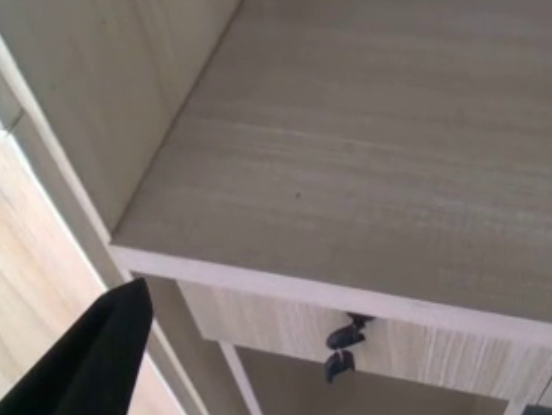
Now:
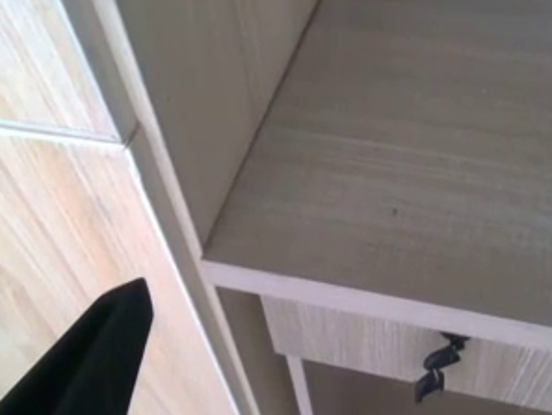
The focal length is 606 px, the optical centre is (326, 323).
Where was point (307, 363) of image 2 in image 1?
[239, 350]
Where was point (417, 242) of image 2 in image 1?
[317, 225]
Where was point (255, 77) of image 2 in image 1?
[166, 68]
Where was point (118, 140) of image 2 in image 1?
[0, 126]
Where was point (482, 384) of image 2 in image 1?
[397, 365]
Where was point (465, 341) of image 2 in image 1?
[368, 320]
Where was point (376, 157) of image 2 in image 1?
[285, 144]
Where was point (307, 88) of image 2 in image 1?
[225, 80]
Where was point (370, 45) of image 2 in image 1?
[290, 37]
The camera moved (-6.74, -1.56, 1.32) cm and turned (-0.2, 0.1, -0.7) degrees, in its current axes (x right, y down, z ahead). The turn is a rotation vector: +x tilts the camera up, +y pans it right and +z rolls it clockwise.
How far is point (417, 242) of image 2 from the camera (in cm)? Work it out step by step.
In image 1: (317, 225)
Lens distortion: small
Without the rotation = (317, 225) rotated by (0.2, -0.1, 0.7) degrees = (317, 223)
Shift in x = 317 - 417 = -100 px
Pixels from centre = 317 - 326 = -9 px
Depth = (focal length × move right - pixels from centre × move ahead) / shift = (606 × (-6.74) - (-9) × 1.32) / (-100) = (-4084.44 - (-11.88)) / (-100) = -4072.56 / (-100) = 40.7 cm
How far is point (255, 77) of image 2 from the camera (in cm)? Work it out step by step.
In image 1: (166, 68)
Lens distortion: small
Without the rotation = (166, 68) rotated by (0.2, -0.1, 0.7) degrees = (168, 63)
Shift in x = 168 - 255 = -87 px
Pixels from centre = 168 - 326 = -158 px
Depth = (focal length × move right - pixels from centre × move ahead) / shift = (606 × (-6.74) - (-158) × 1.32) / (-87) = (-4084.44 - (-208.56)) / (-87) = -3875.88 / (-87) = 44.6 cm
